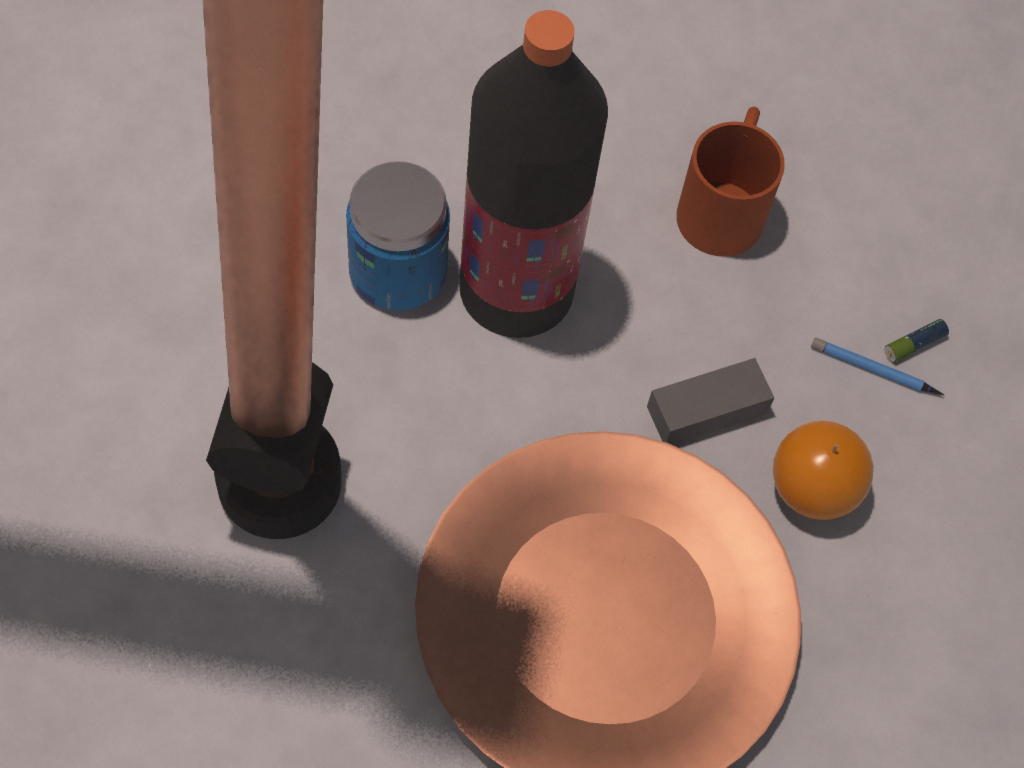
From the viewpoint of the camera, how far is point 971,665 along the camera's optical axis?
1189mm

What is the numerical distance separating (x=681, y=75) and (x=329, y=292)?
13.79 inches

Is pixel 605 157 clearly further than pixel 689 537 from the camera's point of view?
Yes

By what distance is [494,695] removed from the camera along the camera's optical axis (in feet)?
3.767

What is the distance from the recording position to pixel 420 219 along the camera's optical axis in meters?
1.206

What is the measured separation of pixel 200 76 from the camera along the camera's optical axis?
1.371 m

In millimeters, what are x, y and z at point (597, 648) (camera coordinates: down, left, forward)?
(182, -59, 1174)

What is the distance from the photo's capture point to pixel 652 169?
135.8 centimetres

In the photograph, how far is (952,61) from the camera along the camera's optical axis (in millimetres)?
1424

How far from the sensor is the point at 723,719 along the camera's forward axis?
1147 millimetres

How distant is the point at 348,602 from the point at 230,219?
1.315 feet

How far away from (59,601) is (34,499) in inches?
3.12

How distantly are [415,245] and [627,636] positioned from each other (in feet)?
1.020

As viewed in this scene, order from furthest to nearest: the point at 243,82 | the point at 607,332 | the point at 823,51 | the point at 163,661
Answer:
the point at 823,51 → the point at 607,332 → the point at 163,661 → the point at 243,82

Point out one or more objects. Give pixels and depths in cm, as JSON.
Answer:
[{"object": "mug", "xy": [733, 172], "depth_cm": 133.7}, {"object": "pen", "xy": [873, 366], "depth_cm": 128.1}]

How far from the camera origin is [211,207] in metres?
1.317

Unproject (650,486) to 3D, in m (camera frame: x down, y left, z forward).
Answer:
(0.073, -0.099, 1.223)

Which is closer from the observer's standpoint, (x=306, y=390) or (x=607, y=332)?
(x=306, y=390)
